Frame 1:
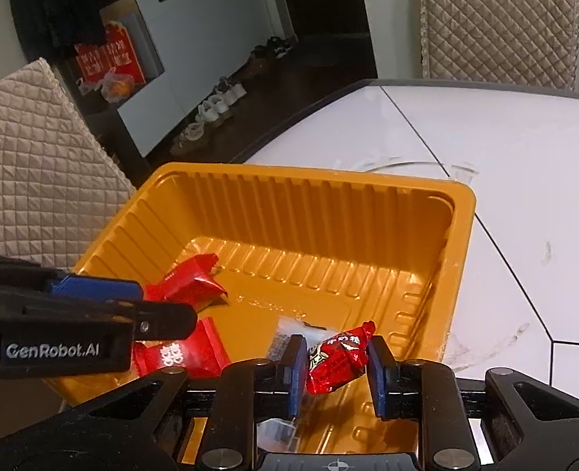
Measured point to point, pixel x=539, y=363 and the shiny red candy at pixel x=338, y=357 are six inches apart.
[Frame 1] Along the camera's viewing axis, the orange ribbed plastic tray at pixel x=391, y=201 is ten inches out.
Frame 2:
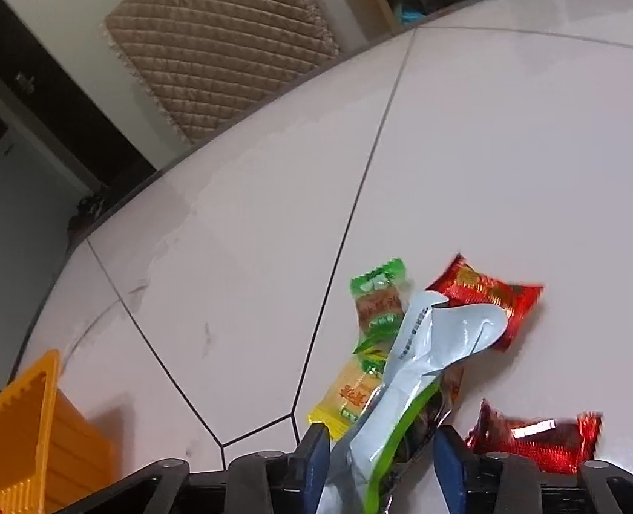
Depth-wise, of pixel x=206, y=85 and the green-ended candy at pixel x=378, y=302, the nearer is the green-ended candy at pixel x=378, y=302.
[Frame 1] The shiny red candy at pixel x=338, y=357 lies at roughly five inches from the camera.
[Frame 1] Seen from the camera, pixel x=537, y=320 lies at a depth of nine inches.
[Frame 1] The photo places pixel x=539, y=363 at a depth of eight inches.
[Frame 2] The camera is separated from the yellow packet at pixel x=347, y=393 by seven inches.
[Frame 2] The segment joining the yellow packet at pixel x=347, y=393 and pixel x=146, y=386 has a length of six inches.
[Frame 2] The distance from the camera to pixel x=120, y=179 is one hundred sixteen inches.
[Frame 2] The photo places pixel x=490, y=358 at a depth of seven inches.
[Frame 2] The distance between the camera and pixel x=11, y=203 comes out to eighty-seven inches.
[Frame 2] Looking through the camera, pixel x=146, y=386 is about eleven inches away.
